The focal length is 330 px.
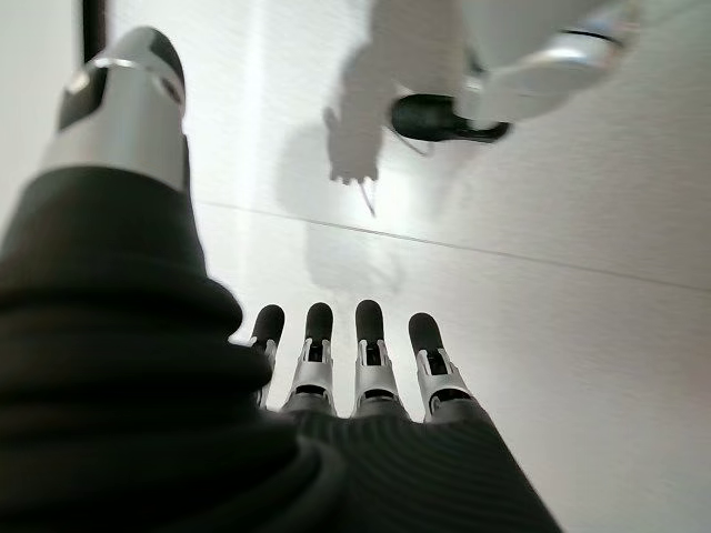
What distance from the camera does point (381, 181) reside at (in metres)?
0.557

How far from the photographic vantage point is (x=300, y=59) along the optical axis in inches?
20.58

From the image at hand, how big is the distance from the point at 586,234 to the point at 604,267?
0.068 m

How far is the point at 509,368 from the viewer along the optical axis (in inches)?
24.27

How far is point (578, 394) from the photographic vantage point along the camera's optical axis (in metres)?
0.615

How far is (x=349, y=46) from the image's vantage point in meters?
0.509

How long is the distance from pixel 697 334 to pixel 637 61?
1.547 feet

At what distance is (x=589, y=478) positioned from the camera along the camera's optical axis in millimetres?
655

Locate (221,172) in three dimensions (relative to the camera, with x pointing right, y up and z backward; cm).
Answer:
(-18.5, 17.5, -58.6)

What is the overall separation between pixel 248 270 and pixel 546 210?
526 mm

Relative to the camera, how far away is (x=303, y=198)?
58.1 centimetres

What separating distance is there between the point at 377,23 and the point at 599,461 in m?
0.904

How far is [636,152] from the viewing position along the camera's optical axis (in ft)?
1.620

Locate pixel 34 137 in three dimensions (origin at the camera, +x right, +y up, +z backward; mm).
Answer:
(-392, 181, -438)

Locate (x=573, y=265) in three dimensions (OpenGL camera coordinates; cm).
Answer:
(42.1, 0.8, -55.3)

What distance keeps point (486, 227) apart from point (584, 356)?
1.017ft

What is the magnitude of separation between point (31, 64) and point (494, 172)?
2.204ft

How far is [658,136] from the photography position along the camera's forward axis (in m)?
0.482
